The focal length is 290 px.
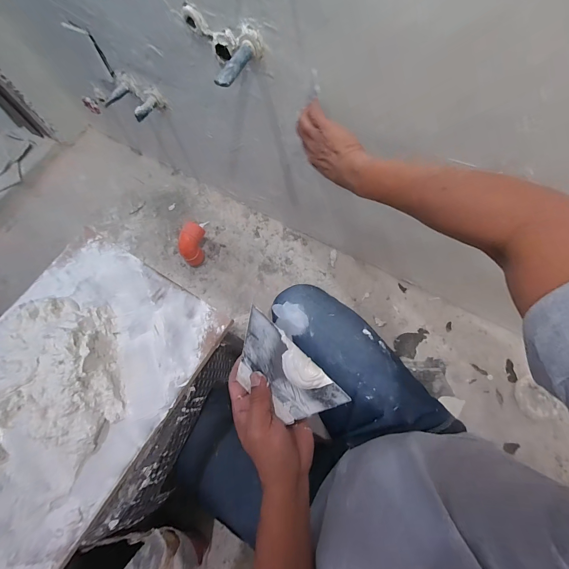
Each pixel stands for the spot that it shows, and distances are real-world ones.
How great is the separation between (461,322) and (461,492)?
27.83 inches

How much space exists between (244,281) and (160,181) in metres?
0.509

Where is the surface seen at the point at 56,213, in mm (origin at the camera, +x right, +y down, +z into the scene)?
(-828, -259, 1059)

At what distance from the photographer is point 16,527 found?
35.0 cm

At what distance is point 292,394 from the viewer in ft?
1.073

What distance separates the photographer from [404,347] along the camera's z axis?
875 millimetres

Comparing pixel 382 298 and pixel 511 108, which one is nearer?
pixel 511 108

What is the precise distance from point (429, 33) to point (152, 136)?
86.2 cm

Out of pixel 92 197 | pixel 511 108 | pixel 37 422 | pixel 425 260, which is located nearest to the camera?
pixel 37 422

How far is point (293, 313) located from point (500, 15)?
1.694 feet

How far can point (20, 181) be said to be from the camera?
3.431 ft

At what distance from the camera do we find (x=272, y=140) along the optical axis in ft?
2.217

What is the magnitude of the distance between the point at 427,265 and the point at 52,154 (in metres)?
1.388

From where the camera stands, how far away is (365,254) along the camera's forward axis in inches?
37.05

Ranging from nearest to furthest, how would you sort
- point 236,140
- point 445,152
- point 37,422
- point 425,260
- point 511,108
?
point 37,422
point 511,108
point 445,152
point 236,140
point 425,260

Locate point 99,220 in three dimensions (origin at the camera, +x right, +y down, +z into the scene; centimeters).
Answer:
(-66.5, -23.1, 104.5)

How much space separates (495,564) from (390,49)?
56.2 centimetres

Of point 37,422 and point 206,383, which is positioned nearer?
point 37,422

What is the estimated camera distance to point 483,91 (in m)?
0.390

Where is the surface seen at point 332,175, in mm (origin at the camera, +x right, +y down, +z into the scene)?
(79, -182, 484)

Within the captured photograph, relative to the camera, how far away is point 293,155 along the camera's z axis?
0.677 m

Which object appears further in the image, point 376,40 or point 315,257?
point 315,257

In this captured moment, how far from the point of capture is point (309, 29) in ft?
1.384
